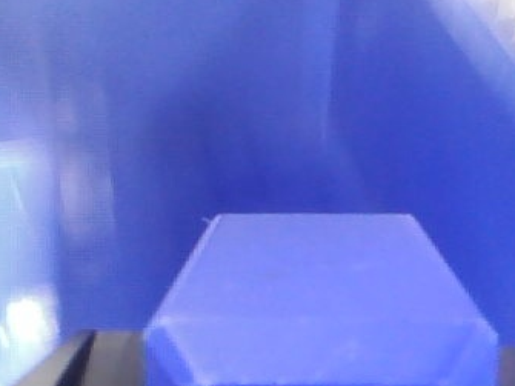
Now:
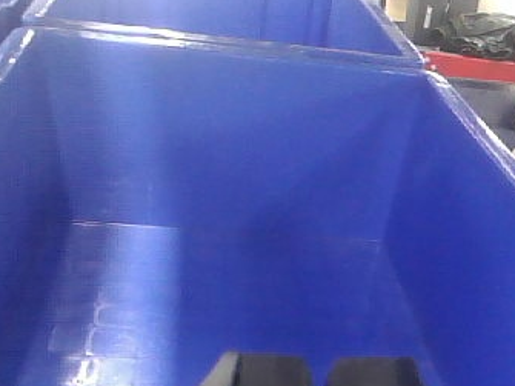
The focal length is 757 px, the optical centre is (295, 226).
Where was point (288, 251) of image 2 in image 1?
[200, 154]
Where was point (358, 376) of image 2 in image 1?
on the gripper
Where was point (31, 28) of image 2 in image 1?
out of view
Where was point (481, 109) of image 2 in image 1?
out of view
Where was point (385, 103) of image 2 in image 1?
out of view
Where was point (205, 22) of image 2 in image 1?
out of view
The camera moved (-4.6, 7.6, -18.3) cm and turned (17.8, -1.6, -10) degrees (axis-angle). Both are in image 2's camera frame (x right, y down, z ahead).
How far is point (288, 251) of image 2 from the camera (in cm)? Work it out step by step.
Match in image 1: (200, 154)
Lens distortion: small
Corrected for the turn = (200, 154) rotated by (-17.8, 1.6, 10) degrees = (213, 377)
Parallax in y = 377 - 251 = 126 px
Pixels from centre = 377 - 226 = 151 px
Depth = (focal length × move down - pixels from centre × move ahead) / parallax = (757 × 7.6 - 151 × (-18.3)) / 126 = (5753.2 - (-2763.3)) / 126 = 8516.5 / 126 = 67.6 cm
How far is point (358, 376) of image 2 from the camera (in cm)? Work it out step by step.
Match in image 1: it moves with the camera, so can't triangulate
Depth ≈ 10.6 cm
